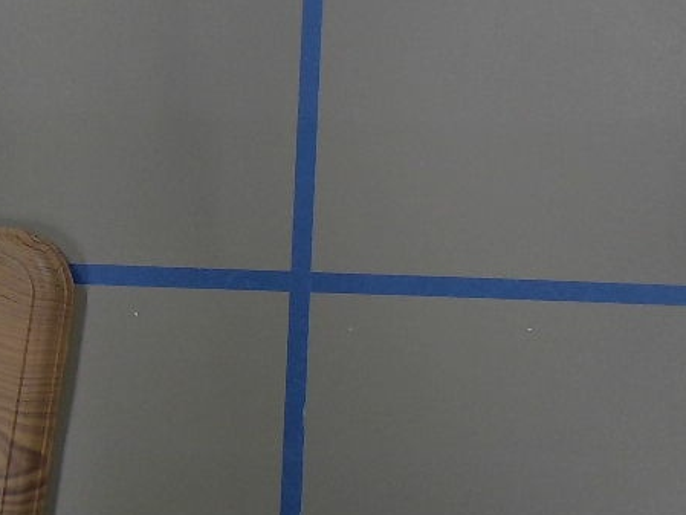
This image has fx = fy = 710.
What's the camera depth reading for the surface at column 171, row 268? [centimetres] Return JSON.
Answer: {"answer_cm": 35}
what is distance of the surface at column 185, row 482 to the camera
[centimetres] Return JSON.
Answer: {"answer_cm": 34}
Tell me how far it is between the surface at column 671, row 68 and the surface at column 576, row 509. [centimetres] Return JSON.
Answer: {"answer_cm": 23}
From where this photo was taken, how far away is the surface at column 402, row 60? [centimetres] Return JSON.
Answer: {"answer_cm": 36}
